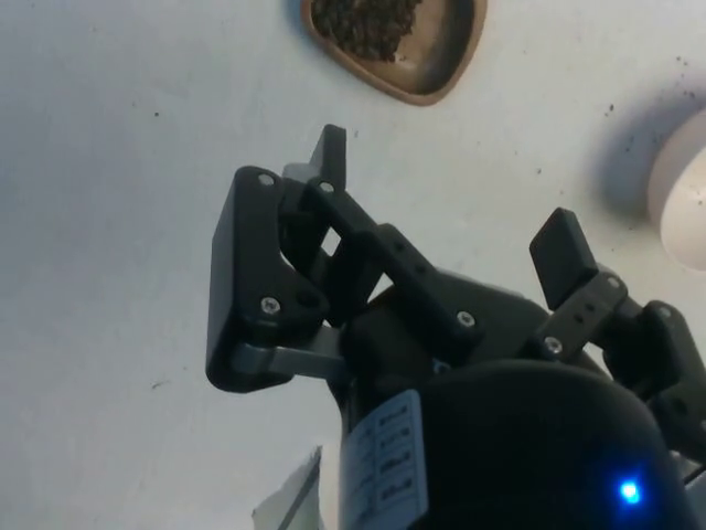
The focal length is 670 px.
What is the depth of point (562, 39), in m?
0.374
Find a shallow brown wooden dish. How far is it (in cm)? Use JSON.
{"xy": [435, 55], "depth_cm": 37.4}
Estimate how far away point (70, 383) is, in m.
0.503
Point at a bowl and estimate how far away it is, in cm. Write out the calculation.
Pixel: (677, 179)
Opposite edges: (676, 131), (676, 260)
Apparent size = 260 - 131 = 129 px
Physical size ≈ 8.0 cm
Depth = focal length * physical size / apparent size = 670 * 8.0 / 129 = 41.6 cm
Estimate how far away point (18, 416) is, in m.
0.519
